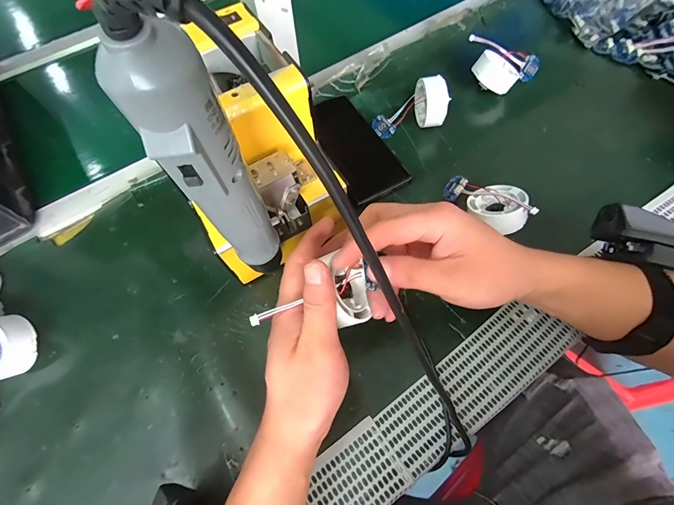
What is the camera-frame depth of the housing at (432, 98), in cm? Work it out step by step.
Edge pixels: (431, 76), (431, 127)
Real size across the line of sight: about 6.1 cm
Size in the image = 127 - 76 = 51 px
Focal length: about 330 px
Depth = focal length * real size / size in the image = 330 * 6.1 / 51 = 39.5 cm
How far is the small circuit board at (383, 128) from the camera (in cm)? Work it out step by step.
Edge pixels: (373, 118), (391, 136)
Real size across the line of sight: about 3.1 cm
Size in the image = sqrt((391 - 373)^2 + (136 - 118)^2) = 25 px
Depth = focal length * real size / size in the image = 330 * 3.1 / 25 = 40.9 cm
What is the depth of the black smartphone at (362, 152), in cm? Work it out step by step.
Edge pixels: (331, 98), (386, 195)
Real size across the line of sight: about 13.2 cm
Size in the image = sqrt((386 - 331)^2 + (195 - 98)^2) = 112 px
Depth = focal length * real size / size in the image = 330 * 13.2 / 112 = 38.9 cm
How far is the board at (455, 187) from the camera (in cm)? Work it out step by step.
Edge pixels: (463, 176), (445, 200)
Real size across the line of sight: about 3.2 cm
Size in the image = sqrt((463 - 445)^2 + (200 - 176)^2) = 30 px
Depth = focal length * real size / size in the image = 330 * 3.2 / 30 = 35.2 cm
